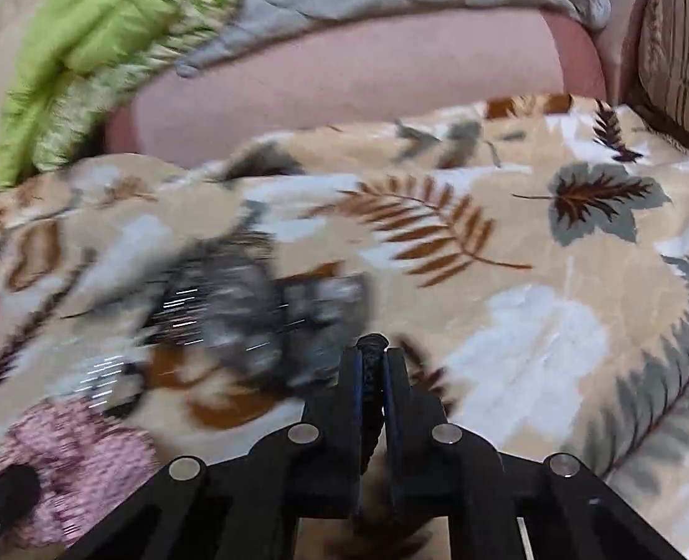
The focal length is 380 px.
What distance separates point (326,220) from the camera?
13.4 inches
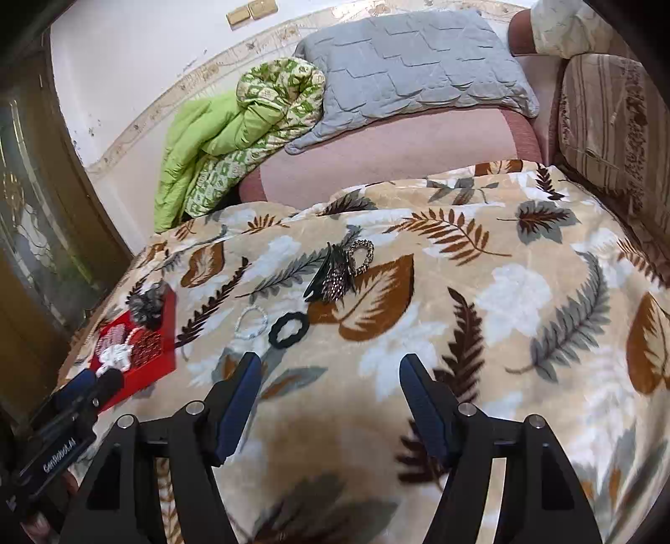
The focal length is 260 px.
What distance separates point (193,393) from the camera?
10.9 inches
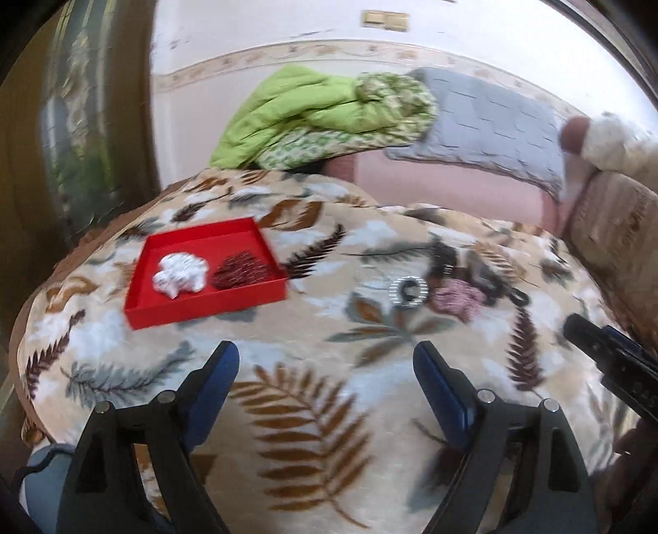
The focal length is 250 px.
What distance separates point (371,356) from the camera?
10.7 inches
